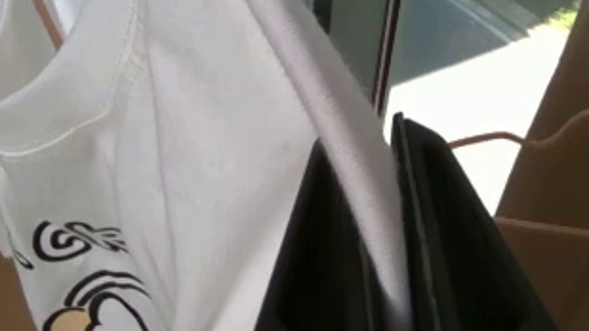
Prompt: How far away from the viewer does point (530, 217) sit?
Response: 80.5 cm

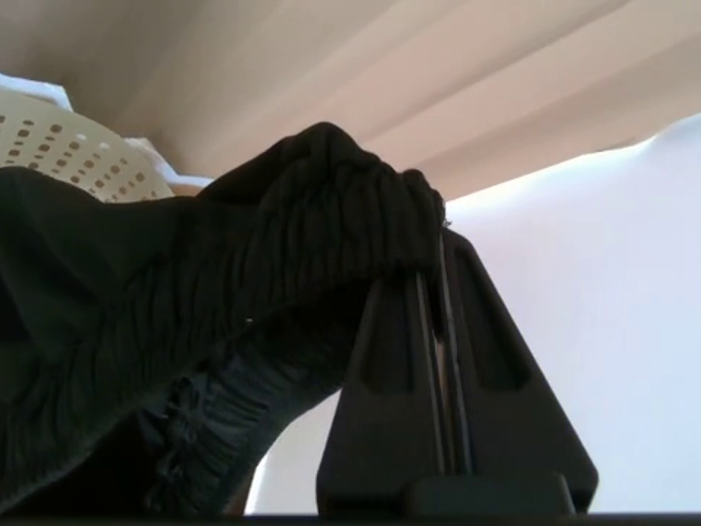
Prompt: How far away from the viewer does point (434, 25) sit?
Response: 71.8 cm

